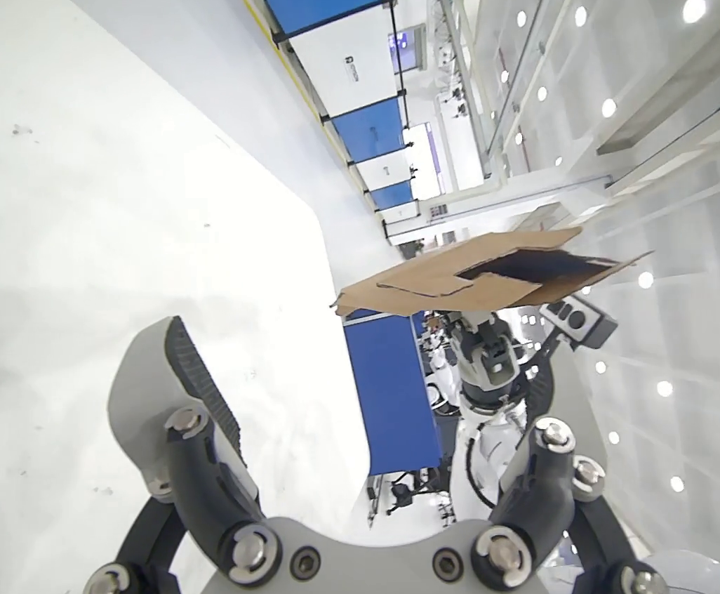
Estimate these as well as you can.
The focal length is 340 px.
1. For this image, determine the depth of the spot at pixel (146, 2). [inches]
59.7 inches or so.
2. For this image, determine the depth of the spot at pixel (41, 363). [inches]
7.0 inches or so.
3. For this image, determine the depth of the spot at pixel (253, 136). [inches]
92.0 inches or so.
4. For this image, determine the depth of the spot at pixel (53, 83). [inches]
9.0 inches or so.
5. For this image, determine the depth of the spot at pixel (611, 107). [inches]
179.5 inches or so.
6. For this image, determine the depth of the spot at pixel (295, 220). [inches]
25.5 inches or so.
